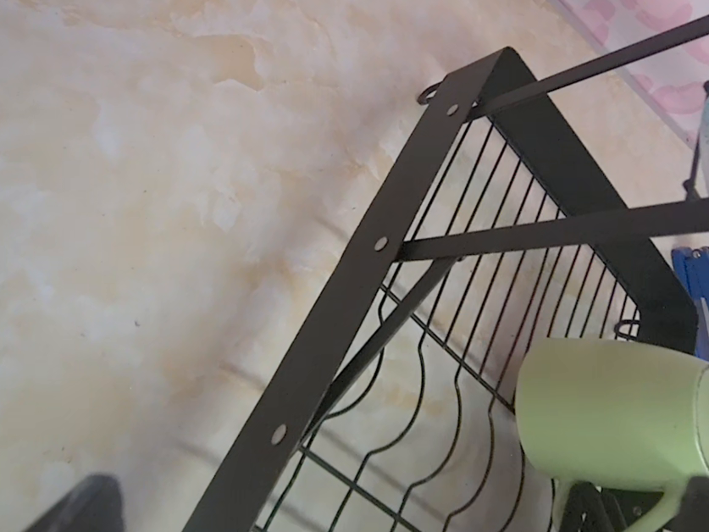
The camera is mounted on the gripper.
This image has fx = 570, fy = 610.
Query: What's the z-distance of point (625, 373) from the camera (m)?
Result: 0.331m
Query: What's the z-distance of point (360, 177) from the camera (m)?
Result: 0.354m
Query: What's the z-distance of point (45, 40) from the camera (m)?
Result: 0.259m
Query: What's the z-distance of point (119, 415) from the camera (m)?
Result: 0.273m
